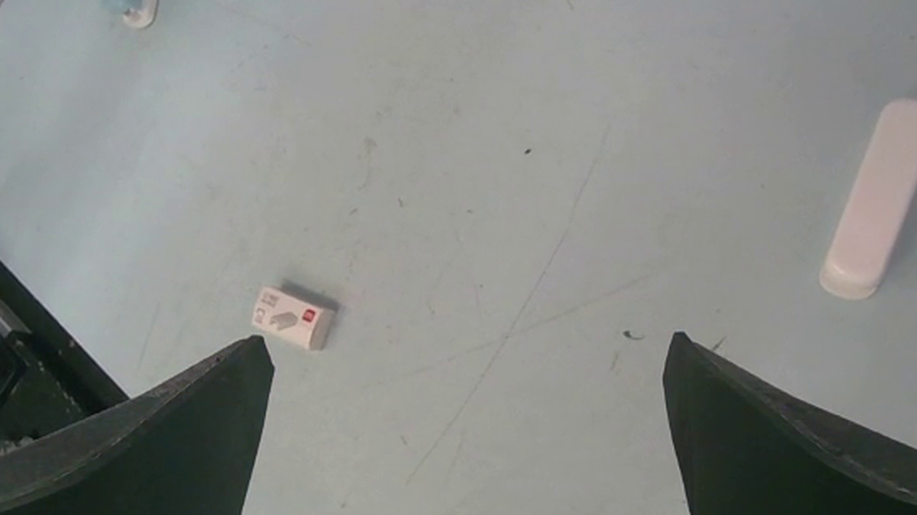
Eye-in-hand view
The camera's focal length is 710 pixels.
fingertip distance (the small white box at pixel (289, 319)) - 364 mm
